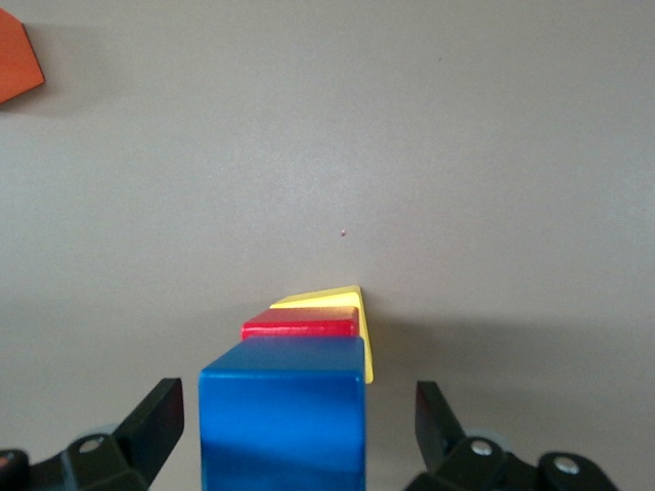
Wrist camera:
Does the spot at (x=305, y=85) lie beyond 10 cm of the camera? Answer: yes
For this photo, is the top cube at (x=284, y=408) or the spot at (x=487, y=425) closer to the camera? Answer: the top cube at (x=284, y=408)
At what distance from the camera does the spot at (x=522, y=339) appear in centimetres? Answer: 24.4 cm
